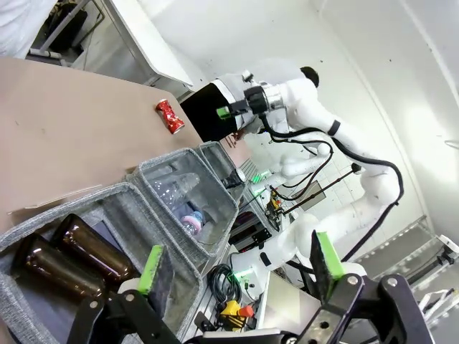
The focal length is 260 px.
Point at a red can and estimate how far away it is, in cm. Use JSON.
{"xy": [170, 116], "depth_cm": 87.7}
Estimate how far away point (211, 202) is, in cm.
72.7
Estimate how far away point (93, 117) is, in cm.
52.6
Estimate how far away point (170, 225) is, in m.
0.44
